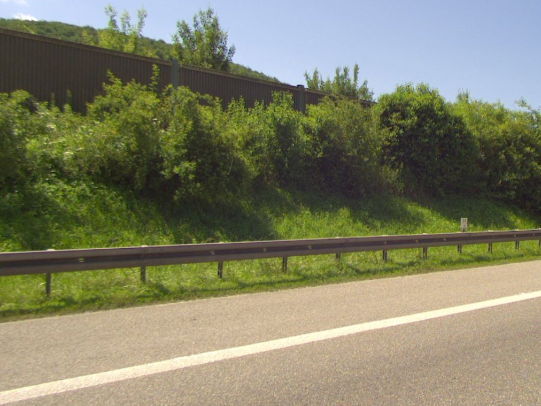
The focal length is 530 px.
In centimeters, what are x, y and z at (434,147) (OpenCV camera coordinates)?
(598, -196, 1866)

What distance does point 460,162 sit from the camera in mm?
19360

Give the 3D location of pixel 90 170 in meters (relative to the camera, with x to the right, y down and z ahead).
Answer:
(-3.89, -0.69, 12.44)

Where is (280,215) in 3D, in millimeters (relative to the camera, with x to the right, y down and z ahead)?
(302, 315, 14259)

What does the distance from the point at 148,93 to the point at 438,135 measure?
1018 centimetres

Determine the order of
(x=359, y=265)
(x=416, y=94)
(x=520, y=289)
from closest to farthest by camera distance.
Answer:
(x=520, y=289)
(x=359, y=265)
(x=416, y=94)

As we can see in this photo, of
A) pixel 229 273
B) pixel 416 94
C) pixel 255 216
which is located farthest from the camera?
pixel 416 94

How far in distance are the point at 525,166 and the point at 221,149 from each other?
13722 millimetres

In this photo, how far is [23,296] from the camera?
791cm

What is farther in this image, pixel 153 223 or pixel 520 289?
pixel 153 223

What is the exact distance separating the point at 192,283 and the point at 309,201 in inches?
283

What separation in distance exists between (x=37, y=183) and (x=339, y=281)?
6633mm

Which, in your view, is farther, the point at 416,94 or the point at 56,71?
the point at 416,94

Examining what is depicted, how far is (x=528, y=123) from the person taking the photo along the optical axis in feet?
69.8

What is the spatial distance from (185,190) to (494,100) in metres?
15.3

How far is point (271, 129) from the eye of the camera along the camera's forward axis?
16.0 m

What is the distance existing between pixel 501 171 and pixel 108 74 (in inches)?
577

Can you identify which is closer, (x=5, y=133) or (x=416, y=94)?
(x=5, y=133)

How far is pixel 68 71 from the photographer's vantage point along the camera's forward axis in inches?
611

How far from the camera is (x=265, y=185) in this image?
50.2 feet

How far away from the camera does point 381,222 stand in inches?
618

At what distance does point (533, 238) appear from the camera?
14961 millimetres

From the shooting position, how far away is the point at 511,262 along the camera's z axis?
12.4 m
